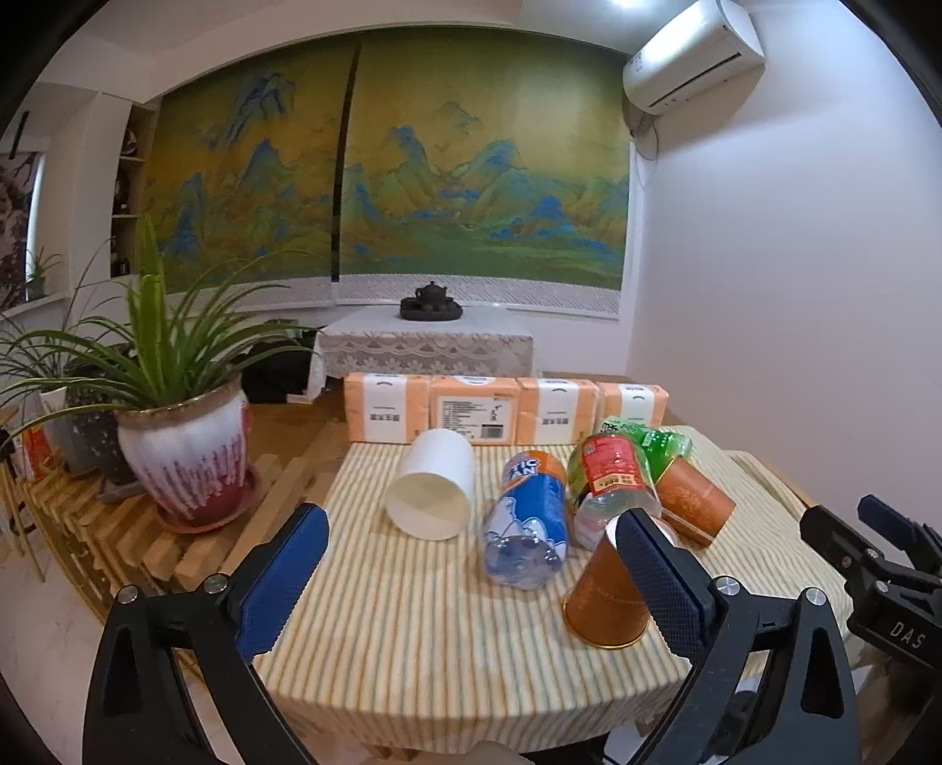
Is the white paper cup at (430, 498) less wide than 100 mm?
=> yes
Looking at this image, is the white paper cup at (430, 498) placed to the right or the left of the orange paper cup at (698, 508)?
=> left
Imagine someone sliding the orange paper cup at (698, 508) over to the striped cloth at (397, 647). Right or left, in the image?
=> left
